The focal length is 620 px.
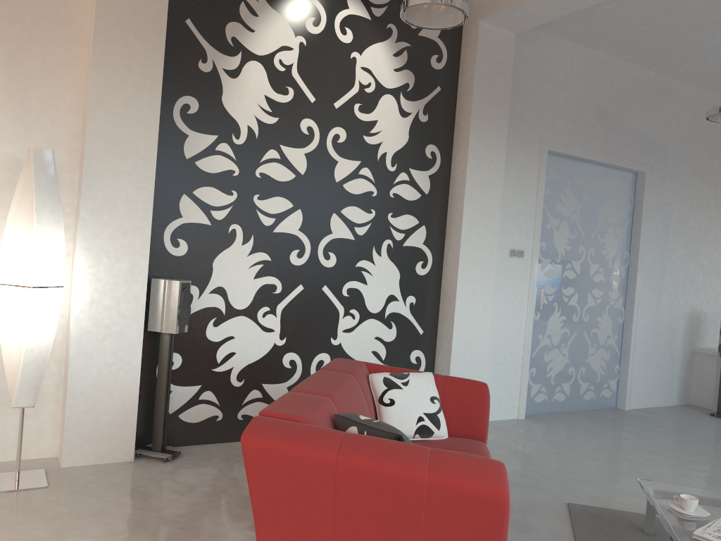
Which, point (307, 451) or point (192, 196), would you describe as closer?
point (307, 451)

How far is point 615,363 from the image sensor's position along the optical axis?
21.4ft

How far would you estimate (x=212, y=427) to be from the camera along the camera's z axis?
4241 mm

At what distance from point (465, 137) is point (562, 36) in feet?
5.21

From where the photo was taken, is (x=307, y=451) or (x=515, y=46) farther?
(x=515, y=46)

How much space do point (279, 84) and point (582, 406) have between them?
433 cm

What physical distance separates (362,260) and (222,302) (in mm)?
1141

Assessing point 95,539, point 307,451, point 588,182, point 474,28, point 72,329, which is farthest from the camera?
point 588,182

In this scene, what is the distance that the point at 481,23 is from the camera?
4.98m

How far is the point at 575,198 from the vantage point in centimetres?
607

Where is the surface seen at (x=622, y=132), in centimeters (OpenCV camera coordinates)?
(261, -138, 623)

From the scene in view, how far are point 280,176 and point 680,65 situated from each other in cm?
434

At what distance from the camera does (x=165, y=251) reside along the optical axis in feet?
13.2

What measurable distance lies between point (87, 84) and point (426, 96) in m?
2.53

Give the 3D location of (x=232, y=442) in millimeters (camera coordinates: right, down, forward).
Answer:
(-882, 1189, 4312)

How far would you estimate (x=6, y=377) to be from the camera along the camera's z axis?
3306 mm

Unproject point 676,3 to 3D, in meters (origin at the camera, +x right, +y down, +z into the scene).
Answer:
(2.44, -2.06, 4.83)

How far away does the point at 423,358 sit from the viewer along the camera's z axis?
202 inches

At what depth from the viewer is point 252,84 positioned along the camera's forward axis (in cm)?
425

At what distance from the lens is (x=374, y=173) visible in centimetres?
479

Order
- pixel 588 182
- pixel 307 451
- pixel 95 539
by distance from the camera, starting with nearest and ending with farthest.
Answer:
pixel 307 451 → pixel 95 539 → pixel 588 182

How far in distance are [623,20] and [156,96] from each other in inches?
152

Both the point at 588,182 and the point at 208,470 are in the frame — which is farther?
the point at 588,182
